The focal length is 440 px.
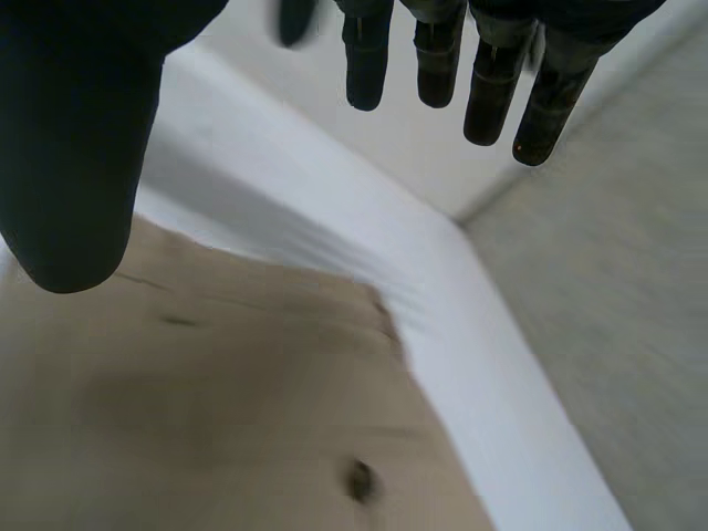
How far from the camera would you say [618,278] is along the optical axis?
25.24 inches

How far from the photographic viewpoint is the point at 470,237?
89.2 centimetres

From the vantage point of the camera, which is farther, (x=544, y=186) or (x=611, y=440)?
(x=544, y=186)

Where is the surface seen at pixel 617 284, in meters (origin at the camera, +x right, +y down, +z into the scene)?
(0.395, 0.034, 0.638)

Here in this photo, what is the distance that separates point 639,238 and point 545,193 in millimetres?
197

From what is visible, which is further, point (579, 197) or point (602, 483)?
point (579, 197)

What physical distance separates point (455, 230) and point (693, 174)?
381 mm

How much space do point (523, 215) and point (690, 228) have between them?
0.268 m

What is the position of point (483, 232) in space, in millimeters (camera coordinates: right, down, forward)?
(268, -58, 874)

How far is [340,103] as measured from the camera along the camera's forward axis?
689 millimetres

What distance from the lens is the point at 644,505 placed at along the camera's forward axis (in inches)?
20.33

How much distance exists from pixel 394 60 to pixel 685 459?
64.2cm

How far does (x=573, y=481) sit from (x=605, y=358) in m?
0.185

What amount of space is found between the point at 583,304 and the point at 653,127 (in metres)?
0.312

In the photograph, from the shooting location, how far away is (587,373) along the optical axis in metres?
0.621

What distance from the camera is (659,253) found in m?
0.613

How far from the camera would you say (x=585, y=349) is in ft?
2.086

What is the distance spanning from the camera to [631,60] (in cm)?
72.5

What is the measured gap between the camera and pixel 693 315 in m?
0.555

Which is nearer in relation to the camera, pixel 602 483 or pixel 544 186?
pixel 602 483

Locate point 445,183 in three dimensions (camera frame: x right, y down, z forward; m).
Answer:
(0.182, -0.151, 0.835)
